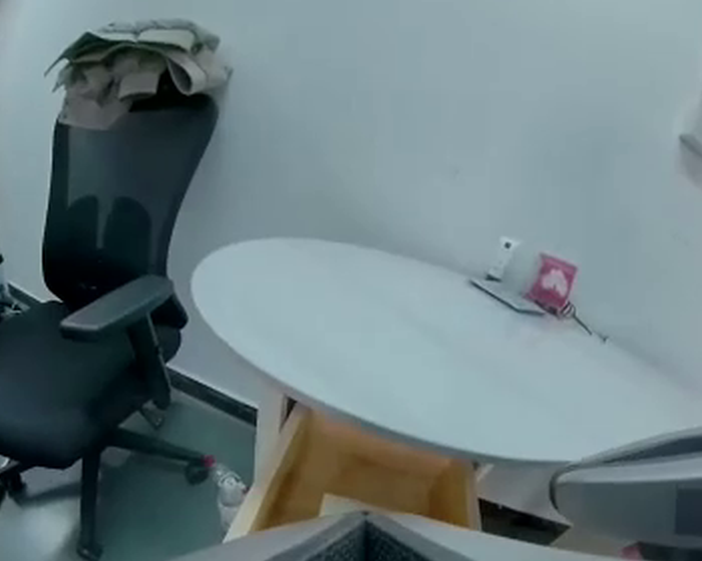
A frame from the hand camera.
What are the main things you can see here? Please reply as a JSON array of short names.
["office chair", "pile of papers or cloth", "white rounded table", "pink packet", "open drawer", "plastic bottle"]
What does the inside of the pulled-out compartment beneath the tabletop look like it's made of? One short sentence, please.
It looks like it is made of light-coloured wood.
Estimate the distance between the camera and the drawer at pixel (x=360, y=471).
~33.6 centimeters.
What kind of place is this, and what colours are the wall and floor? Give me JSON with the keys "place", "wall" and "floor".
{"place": "a room that looks like an office", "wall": "white", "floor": "grey-green"}
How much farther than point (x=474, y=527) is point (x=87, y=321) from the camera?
~14.6 centimeters.
